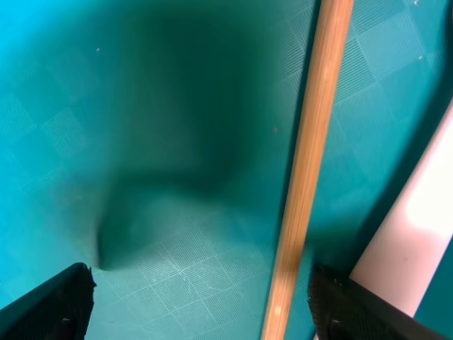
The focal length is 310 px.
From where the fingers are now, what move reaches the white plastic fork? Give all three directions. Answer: 0.064 meters to the right, 0.035 meters up, 0.001 meters forward
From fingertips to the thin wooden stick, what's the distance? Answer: about 0.045 meters
